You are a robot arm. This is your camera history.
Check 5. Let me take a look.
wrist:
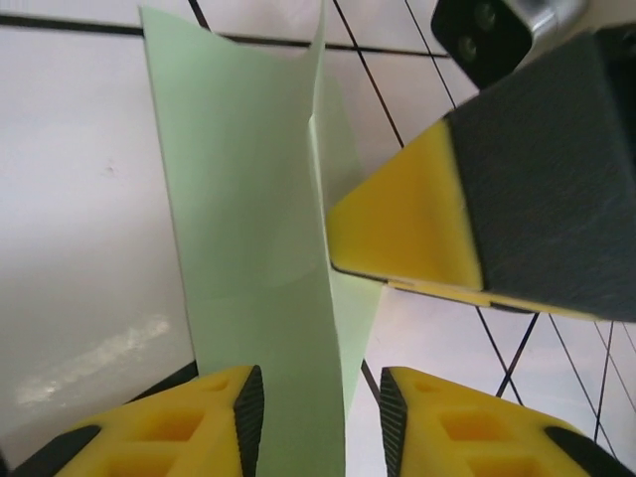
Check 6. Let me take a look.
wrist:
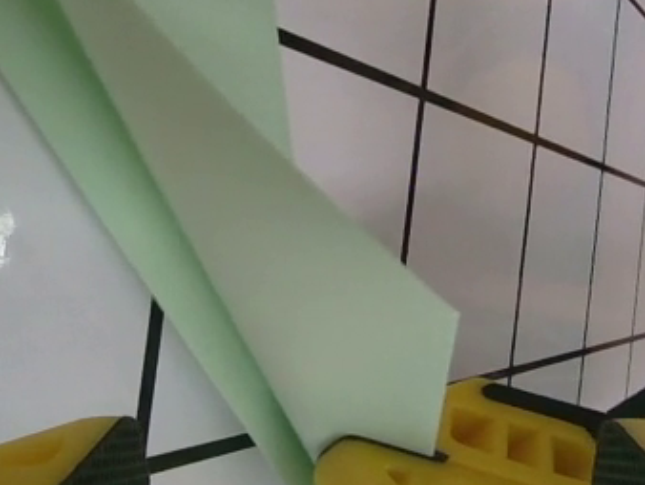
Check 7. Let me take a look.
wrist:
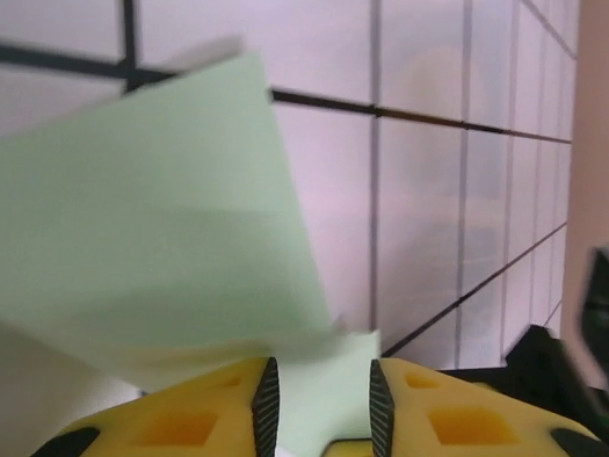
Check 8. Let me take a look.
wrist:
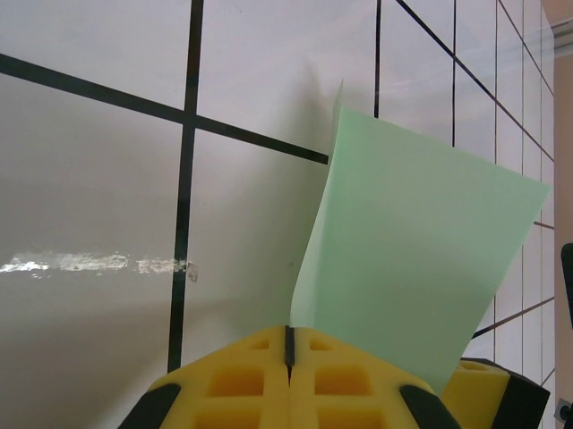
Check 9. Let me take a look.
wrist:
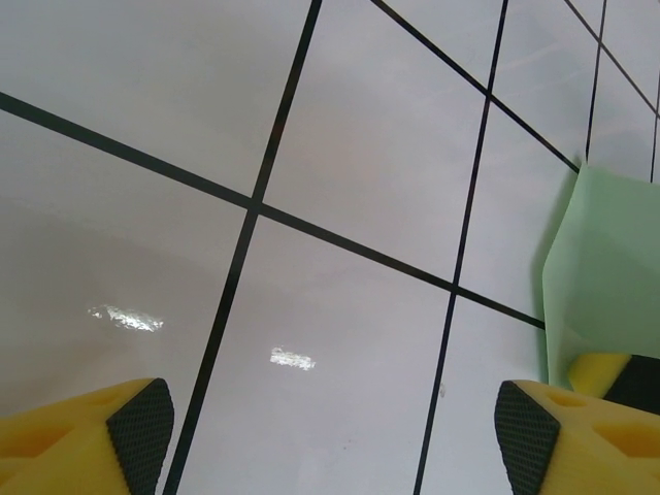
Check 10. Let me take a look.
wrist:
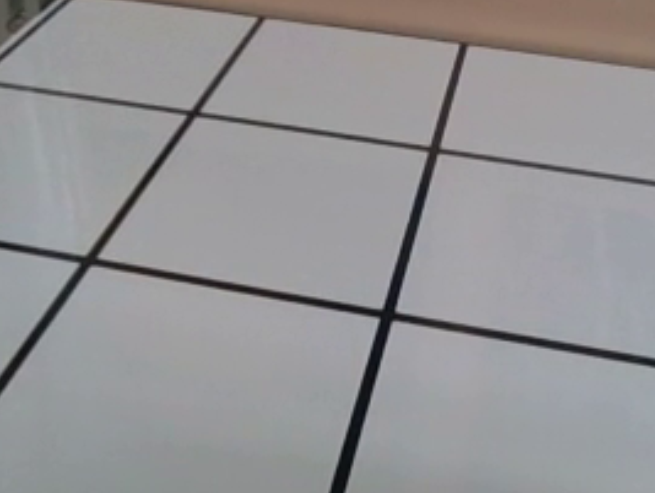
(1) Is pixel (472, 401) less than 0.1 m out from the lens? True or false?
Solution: false
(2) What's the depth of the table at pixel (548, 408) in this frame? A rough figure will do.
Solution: ~0.27 m
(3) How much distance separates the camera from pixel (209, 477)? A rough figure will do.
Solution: ~0.25 m
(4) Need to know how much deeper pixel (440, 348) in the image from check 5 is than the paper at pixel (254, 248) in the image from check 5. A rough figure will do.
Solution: ~0.06 m
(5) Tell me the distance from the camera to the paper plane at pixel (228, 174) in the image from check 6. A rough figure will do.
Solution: ~0.13 m
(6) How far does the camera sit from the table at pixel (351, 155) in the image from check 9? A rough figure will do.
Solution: ~0.15 m
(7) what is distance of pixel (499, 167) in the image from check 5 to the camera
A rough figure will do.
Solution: ~0.08 m
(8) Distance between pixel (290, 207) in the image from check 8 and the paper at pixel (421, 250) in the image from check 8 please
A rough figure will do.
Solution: ~0.05 m
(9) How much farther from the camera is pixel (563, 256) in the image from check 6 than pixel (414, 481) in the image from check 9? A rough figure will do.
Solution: 0.20 m
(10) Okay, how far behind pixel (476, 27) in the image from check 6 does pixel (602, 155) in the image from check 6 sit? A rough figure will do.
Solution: ~0.13 m
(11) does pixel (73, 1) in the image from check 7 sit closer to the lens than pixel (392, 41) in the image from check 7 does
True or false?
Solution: true
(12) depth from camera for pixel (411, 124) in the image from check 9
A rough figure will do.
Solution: ~0.17 m
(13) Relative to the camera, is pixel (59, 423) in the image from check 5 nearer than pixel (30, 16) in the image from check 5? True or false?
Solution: true
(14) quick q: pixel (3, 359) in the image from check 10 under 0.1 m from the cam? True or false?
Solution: false
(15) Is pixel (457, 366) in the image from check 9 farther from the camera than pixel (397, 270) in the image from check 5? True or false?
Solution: true
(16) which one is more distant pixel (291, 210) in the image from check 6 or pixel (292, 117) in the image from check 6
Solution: pixel (292, 117) in the image from check 6
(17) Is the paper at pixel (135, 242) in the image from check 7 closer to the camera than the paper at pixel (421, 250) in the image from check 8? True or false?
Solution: true
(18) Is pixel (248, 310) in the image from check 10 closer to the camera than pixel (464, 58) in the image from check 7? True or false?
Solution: false
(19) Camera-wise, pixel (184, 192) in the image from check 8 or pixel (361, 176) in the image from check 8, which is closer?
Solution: pixel (184, 192) in the image from check 8
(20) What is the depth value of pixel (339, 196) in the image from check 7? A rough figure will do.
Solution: ~0.16 m
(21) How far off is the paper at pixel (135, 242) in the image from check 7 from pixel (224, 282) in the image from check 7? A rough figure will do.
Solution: ~0.03 m
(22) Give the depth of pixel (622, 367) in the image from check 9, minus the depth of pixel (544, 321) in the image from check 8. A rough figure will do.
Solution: -0.27 m
